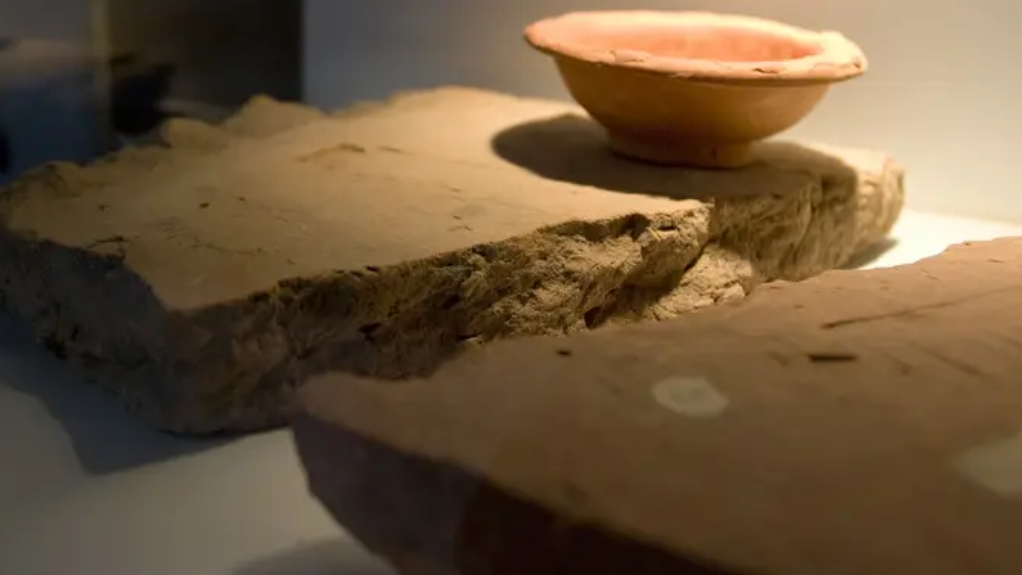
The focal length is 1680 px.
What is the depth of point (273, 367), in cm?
52.6
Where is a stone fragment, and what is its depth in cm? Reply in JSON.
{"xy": [380, 241], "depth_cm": 56.0}
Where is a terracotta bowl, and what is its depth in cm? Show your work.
Pixel: (691, 78)
Opposite edges: (529, 43), (860, 74)
Size in the image = sqrt((860 - 529)**2 + (74 - 43)**2) = 332 px
Real size ~ 12.4 cm
Depth = focal length * real size / size in the image = 1680 * 12.4 / 332 = 62.7 cm
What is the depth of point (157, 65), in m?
0.858
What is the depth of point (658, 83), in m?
0.607
